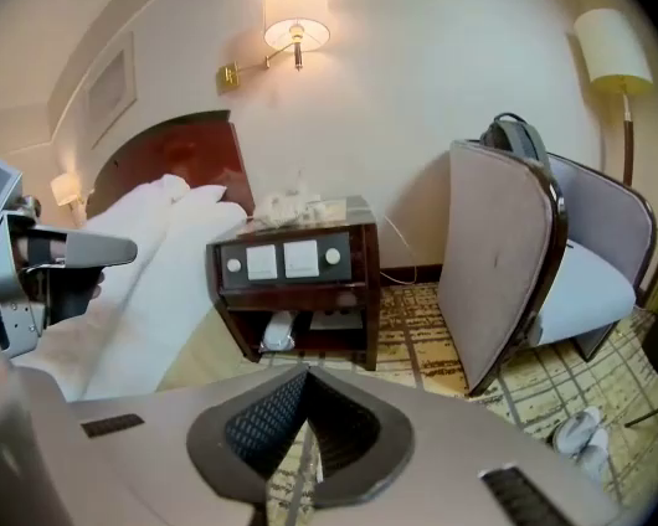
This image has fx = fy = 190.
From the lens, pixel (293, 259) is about 47.7 cm away.
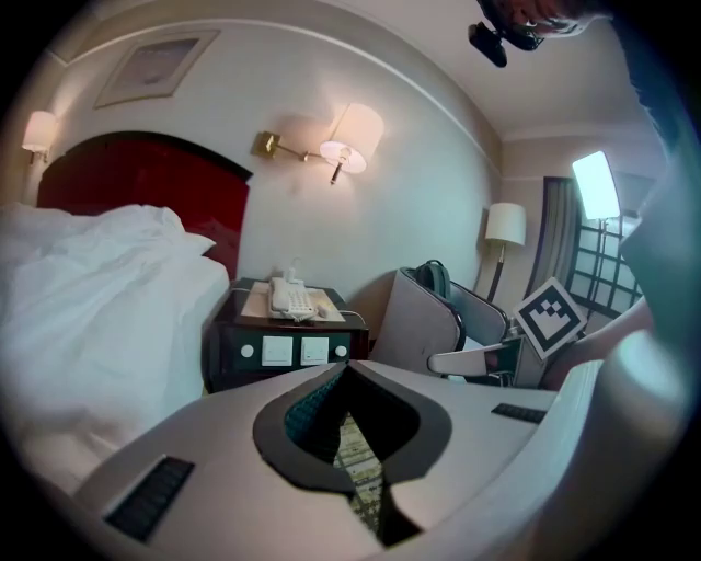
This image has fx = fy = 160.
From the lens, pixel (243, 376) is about 39.4 cm away.
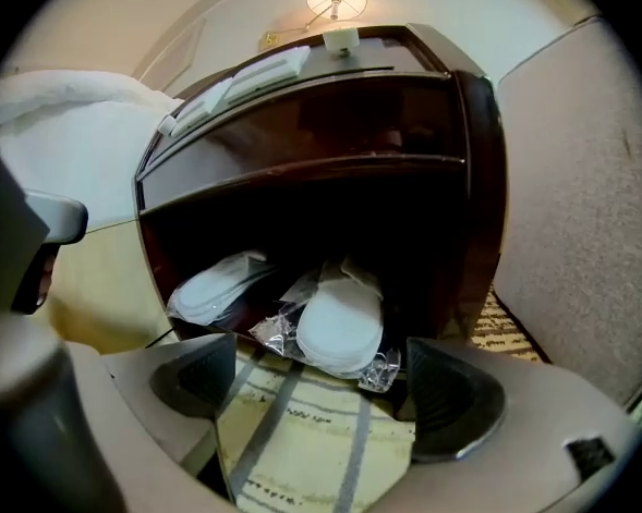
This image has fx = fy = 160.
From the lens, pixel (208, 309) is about 21.3 cm away.
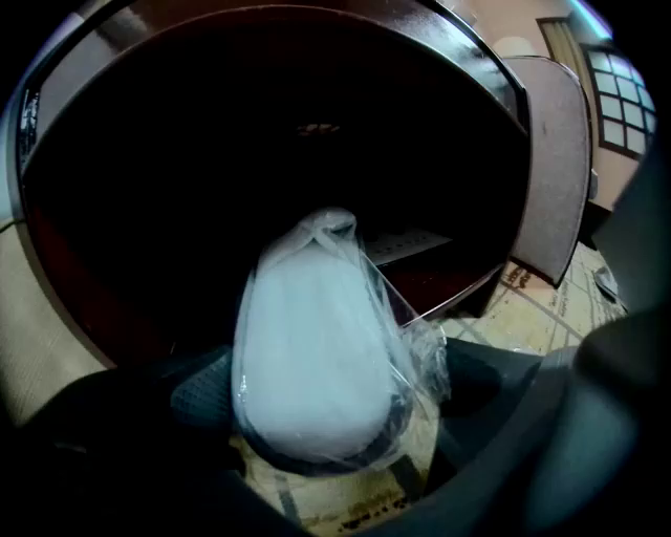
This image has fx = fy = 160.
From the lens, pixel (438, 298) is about 14.1 cm away.
